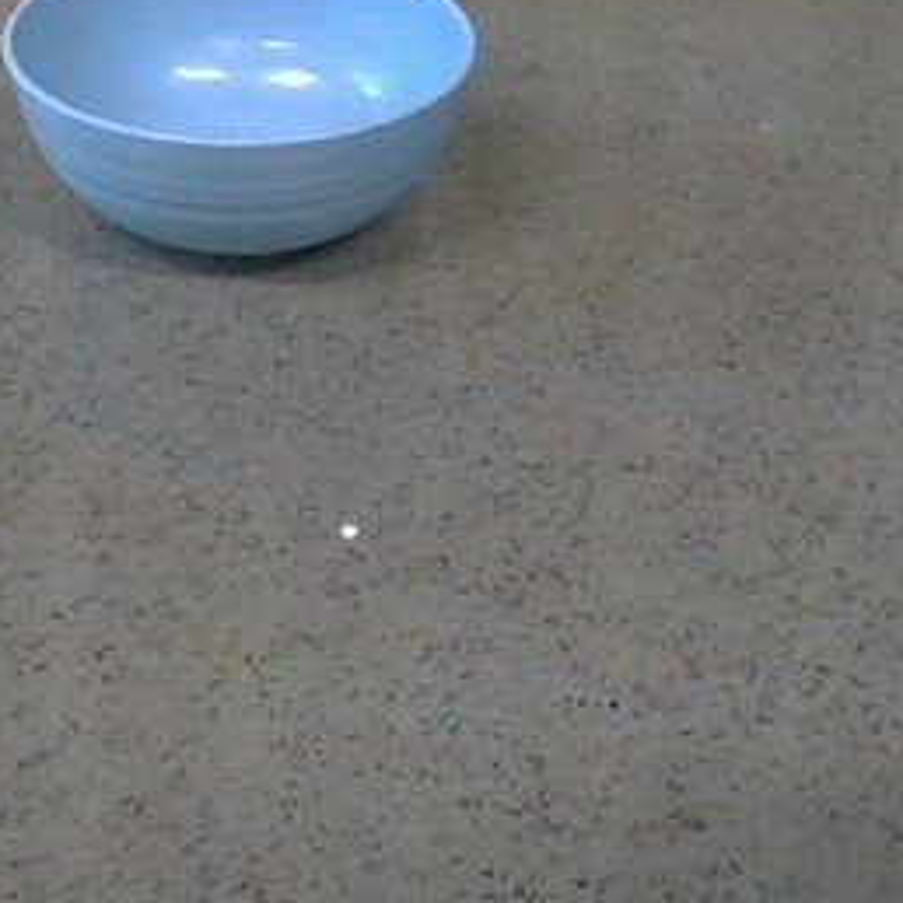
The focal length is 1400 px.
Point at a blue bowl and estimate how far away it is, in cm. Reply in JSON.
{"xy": [232, 92], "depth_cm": 47.4}
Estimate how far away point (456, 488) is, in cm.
33.5
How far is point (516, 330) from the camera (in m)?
0.393
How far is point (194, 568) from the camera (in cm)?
30.9
